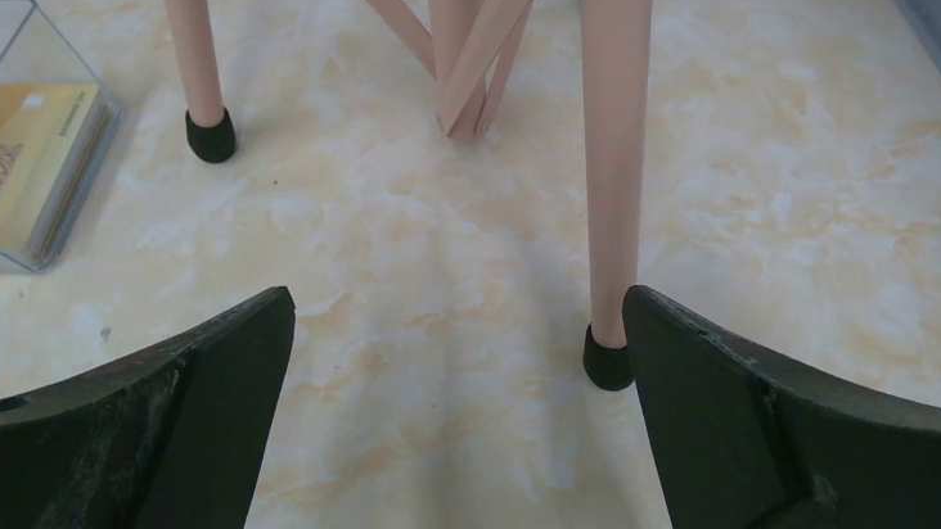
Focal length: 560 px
**Question:** Tell me how far the end effector's fingertips are from the pink stand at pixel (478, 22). I need it in inches.
**Answer:** About 2.8 inches.

